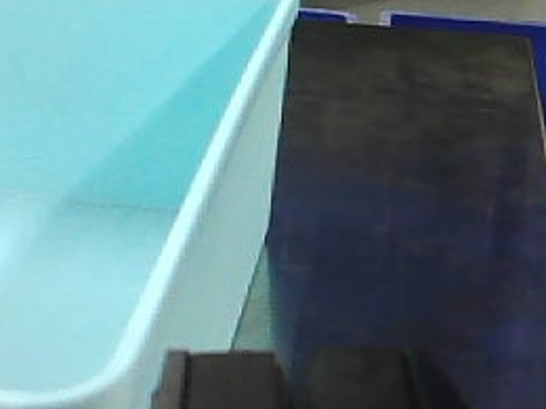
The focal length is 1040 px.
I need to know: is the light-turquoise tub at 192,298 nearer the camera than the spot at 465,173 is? yes
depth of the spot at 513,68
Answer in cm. approximately 56.6cm
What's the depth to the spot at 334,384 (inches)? approximately 4.1in
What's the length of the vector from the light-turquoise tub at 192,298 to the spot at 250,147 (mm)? approximately 72mm
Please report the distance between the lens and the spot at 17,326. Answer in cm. approximately 35.1cm
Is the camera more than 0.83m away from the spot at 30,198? no
